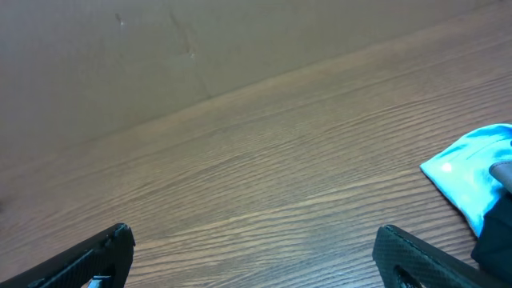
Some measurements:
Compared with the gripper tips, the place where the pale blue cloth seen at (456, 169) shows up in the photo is higher.
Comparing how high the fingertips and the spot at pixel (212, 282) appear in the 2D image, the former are higher.
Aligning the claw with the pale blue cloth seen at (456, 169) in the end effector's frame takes 0.202 meters to the right and 0.060 meters down.
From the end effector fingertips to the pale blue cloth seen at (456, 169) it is 0.260 meters.
